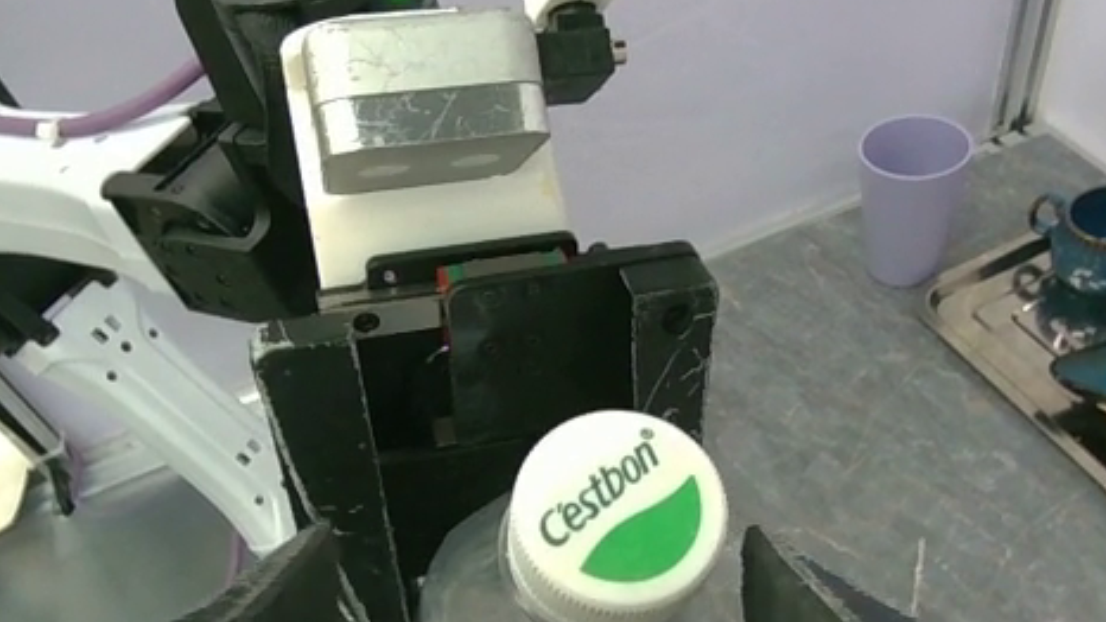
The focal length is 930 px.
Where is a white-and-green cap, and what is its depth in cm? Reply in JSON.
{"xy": [618, 499], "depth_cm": 13.5}
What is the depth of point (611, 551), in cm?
13.2
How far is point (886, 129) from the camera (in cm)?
76.8
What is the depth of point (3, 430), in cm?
80.1
